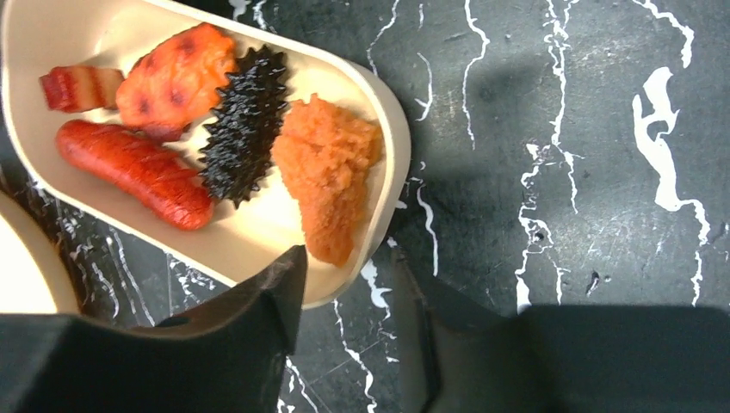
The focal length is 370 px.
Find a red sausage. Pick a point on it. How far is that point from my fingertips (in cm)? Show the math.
Where the fingertips would meet: pixel (345, 254), depth ≈ 14.9 cm
Red sausage: pixel (100, 148), depth ≈ 17.8 cm
Ahead = object depth − fingertip depth = 17.8 − 14.9 = 2.9 cm
Right of the fingertips ≈ -12.0 cm
Down from the fingertips ≈ -4.7 cm
Straight-line distance = √(ahead² + right² + down²) = √(2.9² + (-12.0)² + (-4.7)²) = 13.2 cm
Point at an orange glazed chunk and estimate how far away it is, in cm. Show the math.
Pixel: (328, 144)
Edge pixels: (302, 229), (342, 109)
Span in the image = √((342 − 302)² + (229 − 109)²) = 126 px
Actual span ≈ 5.4 cm
Distance from the camera = focal length × actual span / span in the image = 370 × 5.4 / 126 = 15.9 cm
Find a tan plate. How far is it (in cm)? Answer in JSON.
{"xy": [59, 32], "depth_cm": 17.6}
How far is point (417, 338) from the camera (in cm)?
7.2
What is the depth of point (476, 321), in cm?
7.4
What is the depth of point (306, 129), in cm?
15.7
